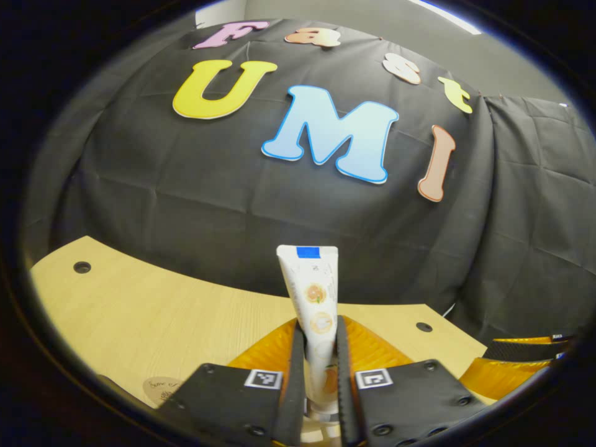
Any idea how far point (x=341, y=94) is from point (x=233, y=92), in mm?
The direct distance between point (x=341, y=94) and point (x=233, y=92) works out to 387 millimetres.

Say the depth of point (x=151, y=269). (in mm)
The camera sees point (x=151, y=269) at a depth of 413 millimetres.

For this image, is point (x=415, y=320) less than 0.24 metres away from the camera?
No.

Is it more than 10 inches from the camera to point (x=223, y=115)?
Yes.

